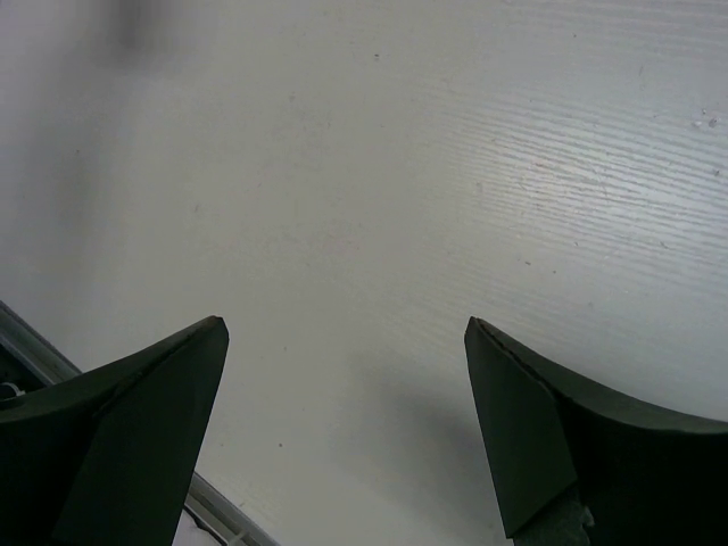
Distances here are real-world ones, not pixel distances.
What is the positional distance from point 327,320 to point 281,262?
0.185 ft

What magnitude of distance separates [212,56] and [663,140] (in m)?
0.33

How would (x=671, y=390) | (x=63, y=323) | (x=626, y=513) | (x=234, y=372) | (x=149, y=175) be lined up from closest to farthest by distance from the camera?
(x=626, y=513) < (x=671, y=390) < (x=234, y=372) < (x=149, y=175) < (x=63, y=323)

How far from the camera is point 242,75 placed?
345 millimetres

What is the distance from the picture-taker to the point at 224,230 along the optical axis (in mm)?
351

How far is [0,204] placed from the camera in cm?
54.6

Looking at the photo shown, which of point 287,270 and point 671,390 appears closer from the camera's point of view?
point 671,390

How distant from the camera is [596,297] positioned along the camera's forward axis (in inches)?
8.66

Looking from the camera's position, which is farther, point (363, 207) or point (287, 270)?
point (287, 270)

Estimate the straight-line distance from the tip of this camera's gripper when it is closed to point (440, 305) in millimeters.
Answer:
122

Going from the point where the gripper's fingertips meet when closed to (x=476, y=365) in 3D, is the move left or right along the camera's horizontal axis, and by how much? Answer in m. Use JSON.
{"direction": "right", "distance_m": 0.041}

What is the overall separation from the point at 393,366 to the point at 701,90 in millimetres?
209

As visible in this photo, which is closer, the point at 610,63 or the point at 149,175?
the point at 610,63

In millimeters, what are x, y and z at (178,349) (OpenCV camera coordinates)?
(-47, 18, 111)

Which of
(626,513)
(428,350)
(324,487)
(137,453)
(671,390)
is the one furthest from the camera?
(324,487)

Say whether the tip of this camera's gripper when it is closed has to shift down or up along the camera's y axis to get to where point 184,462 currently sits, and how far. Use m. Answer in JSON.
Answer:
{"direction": "down", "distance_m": 0.032}

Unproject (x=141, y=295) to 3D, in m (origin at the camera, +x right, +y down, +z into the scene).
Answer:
(-0.202, 0.014, 0.403)

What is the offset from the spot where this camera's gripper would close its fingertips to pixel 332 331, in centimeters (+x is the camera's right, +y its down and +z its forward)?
(-1.5, 1.8, 14.9)

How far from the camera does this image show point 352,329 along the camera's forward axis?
0.953 feet

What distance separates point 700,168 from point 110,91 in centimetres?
48.4

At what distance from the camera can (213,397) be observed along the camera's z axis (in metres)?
0.14

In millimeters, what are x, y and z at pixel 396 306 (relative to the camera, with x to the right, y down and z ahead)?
(20, 16, 275)

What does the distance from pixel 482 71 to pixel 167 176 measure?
0.28m

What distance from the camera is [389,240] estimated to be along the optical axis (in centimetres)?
27.8

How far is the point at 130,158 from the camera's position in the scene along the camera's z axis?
41.5 cm

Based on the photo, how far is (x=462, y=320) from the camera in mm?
254

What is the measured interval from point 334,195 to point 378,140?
46 millimetres
